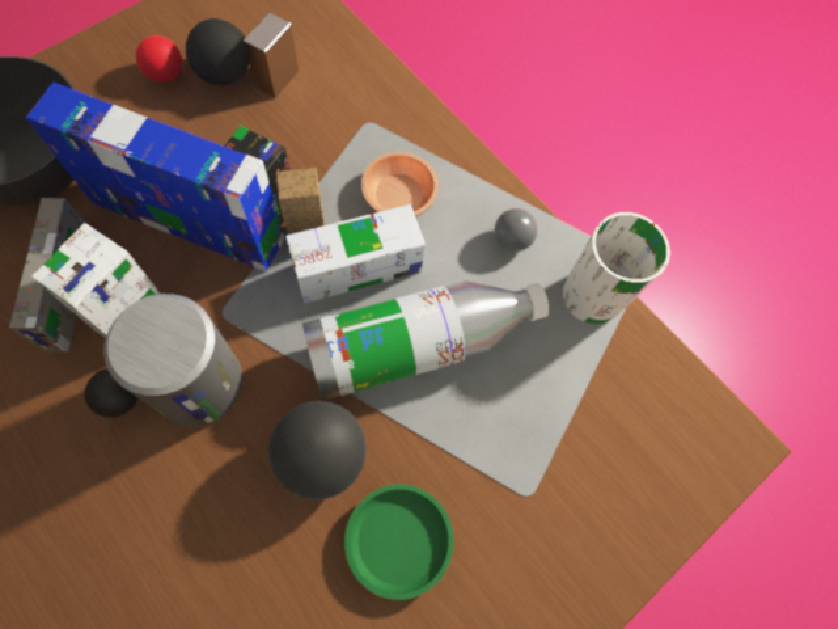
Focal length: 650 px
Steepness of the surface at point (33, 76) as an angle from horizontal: 80°
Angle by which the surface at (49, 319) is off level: 90°
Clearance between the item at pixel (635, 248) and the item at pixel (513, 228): 1.7 inches
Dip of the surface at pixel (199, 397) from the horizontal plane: 90°
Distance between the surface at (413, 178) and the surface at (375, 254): 4.9 inches
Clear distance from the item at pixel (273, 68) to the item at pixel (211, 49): 0.2 inches
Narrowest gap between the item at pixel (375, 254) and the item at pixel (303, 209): 0.4 inches
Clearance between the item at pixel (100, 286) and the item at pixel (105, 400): 0.7 inches
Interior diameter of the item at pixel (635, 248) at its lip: 2.2 inches
